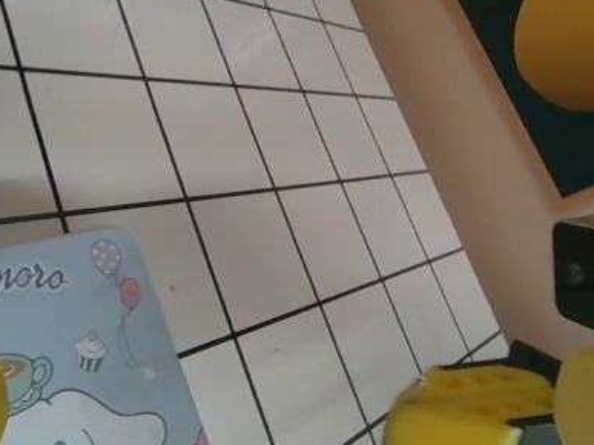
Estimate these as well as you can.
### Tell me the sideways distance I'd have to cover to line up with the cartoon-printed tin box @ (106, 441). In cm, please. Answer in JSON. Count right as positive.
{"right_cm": -6.8}

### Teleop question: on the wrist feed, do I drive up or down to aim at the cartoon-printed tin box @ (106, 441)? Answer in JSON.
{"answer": "down"}

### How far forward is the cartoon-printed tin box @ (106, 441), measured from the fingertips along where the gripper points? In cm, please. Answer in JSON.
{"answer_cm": 9.6}

